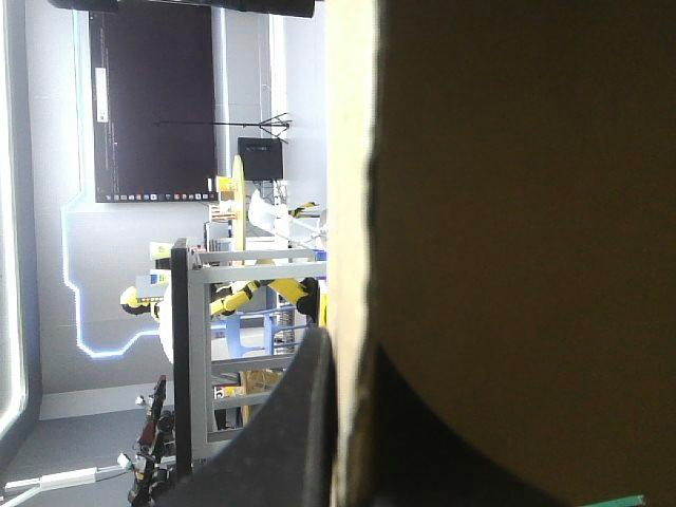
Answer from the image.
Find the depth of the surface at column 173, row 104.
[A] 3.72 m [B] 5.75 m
[B]
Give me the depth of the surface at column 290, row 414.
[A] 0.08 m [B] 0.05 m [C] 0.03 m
[A]
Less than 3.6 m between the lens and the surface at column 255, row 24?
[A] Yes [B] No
[B]
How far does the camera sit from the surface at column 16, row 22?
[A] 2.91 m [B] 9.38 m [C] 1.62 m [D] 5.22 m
[D]
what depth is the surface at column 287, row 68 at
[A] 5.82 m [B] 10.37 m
[A]
